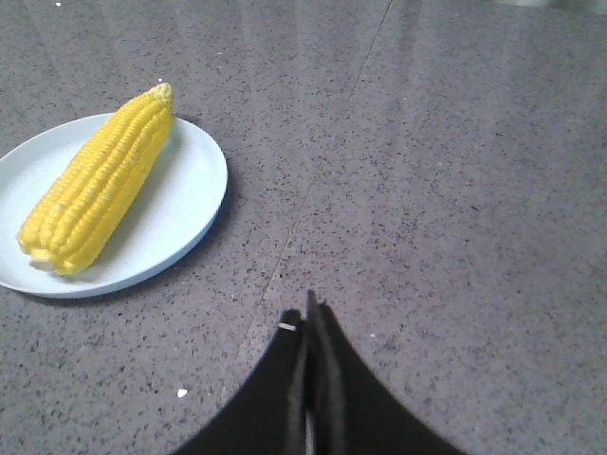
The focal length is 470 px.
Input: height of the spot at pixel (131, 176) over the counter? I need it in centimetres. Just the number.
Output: 3.4
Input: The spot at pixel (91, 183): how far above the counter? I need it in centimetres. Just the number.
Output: 4.8
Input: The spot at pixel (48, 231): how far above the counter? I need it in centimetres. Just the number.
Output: 4.5
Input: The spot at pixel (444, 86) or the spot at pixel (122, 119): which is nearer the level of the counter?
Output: spot at pixel (444, 86)
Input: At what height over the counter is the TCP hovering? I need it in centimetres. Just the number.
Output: 14.8
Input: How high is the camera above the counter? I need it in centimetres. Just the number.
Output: 25.5
